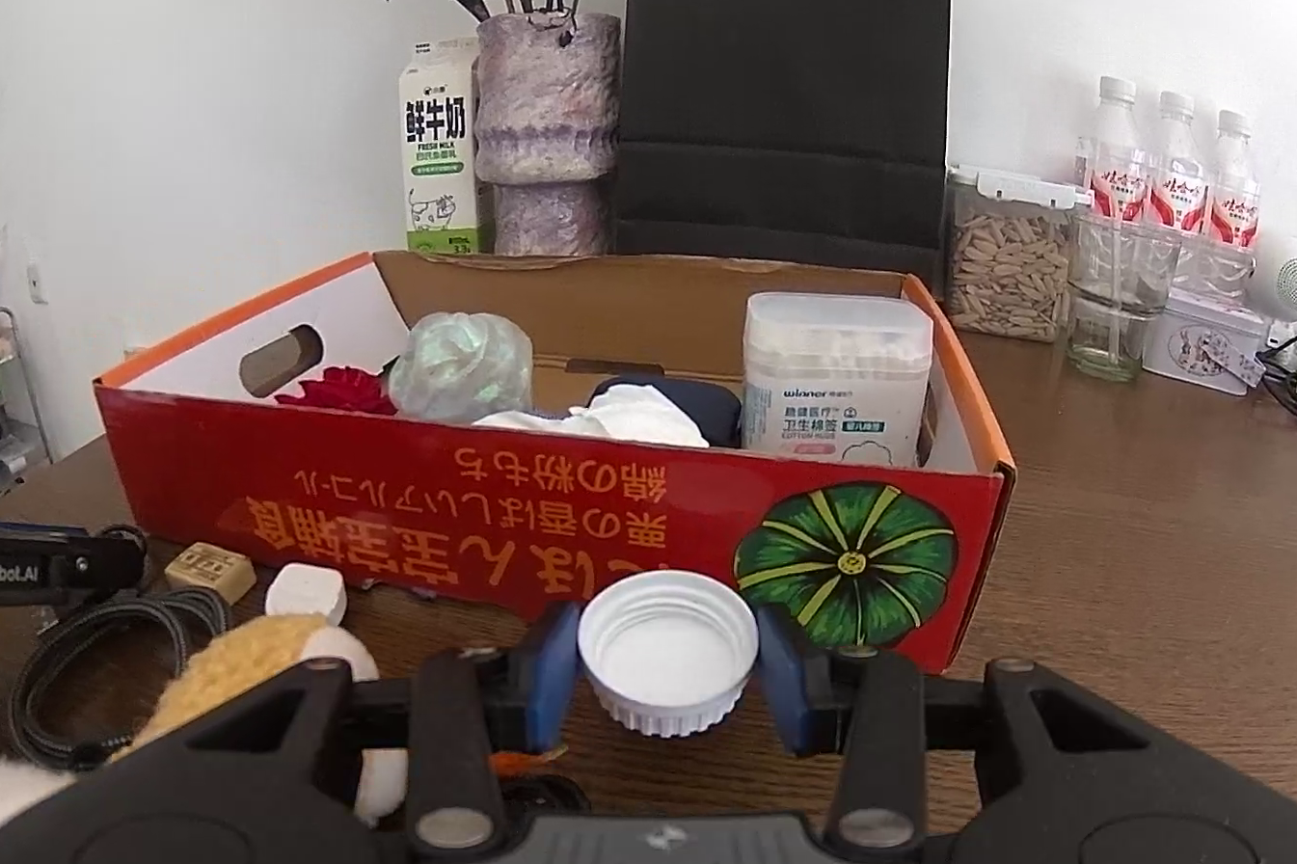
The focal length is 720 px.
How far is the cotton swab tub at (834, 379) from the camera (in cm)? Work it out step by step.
Real span ≈ 6.4 cm
Edge pixels: (743, 372), (928, 384)
Span in the image = √((928 − 743)² + (384 − 372)²) = 185 px
Depth = focal length × real span ÷ span in the image = 720 × 6.4 ÷ 185 = 24.9 cm
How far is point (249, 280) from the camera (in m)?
0.848
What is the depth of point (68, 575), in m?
0.147
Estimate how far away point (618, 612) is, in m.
0.136
